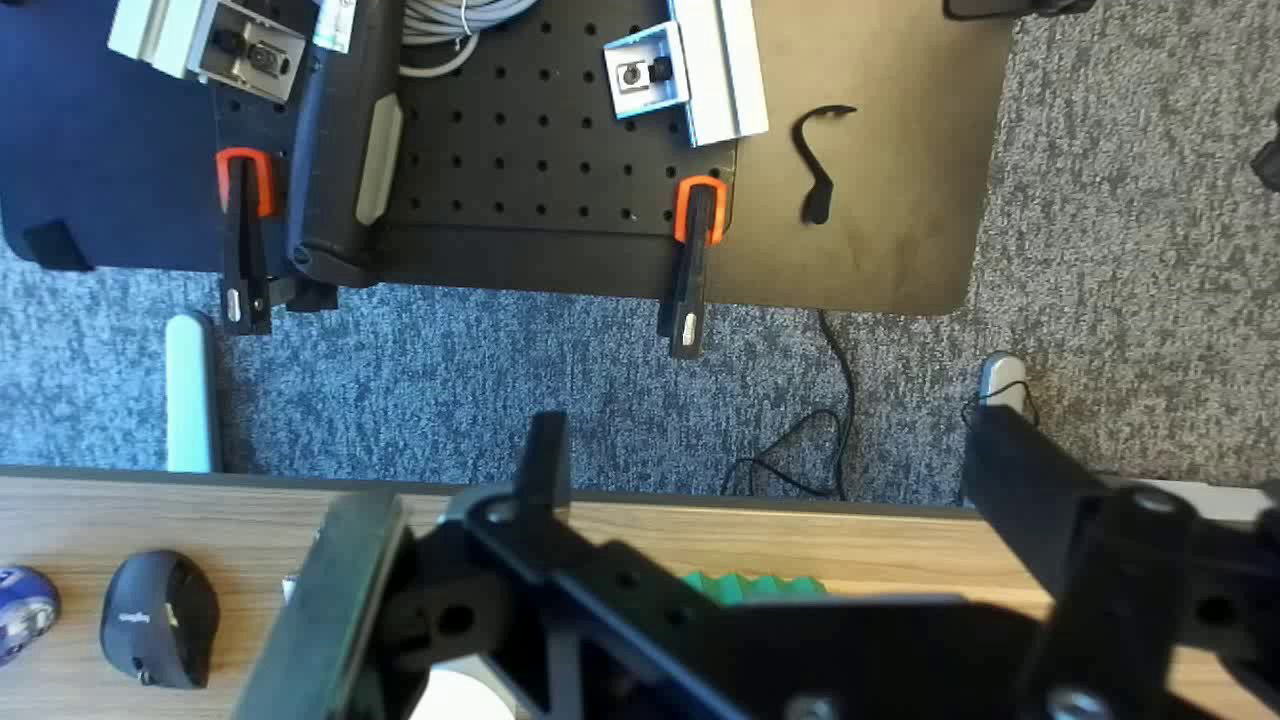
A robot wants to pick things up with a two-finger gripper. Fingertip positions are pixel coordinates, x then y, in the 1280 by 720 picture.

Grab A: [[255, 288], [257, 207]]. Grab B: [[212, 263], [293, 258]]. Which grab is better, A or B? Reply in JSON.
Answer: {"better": "B", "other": "too_narrow"}

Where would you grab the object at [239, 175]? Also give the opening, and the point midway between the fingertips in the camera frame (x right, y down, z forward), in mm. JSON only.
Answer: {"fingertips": [[218, 225], [294, 270]], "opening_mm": 49, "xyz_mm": [-226, -66, 436]}

